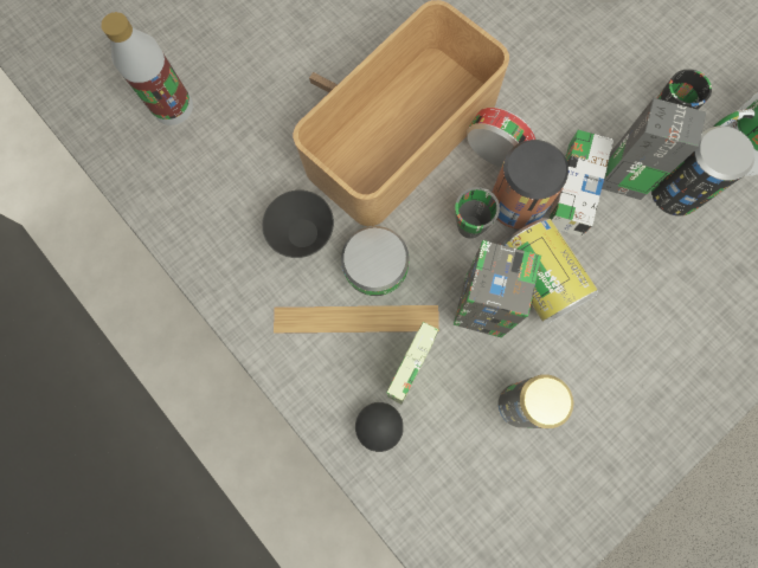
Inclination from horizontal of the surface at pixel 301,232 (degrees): 0°
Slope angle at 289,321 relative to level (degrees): 0°
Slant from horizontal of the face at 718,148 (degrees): 0°
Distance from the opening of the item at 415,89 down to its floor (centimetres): 8.8 cm
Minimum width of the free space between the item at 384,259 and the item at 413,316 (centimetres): 1.3 cm
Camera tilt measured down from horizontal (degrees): 76°
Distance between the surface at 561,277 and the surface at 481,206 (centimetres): 13.8 cm
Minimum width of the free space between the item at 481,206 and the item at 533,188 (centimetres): 0.8 cm
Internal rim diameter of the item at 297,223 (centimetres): 8.7 cm
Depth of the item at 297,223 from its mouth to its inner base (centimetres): 3.8 cm
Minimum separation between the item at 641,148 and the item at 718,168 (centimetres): 0.8 cm
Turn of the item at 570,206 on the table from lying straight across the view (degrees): 72°
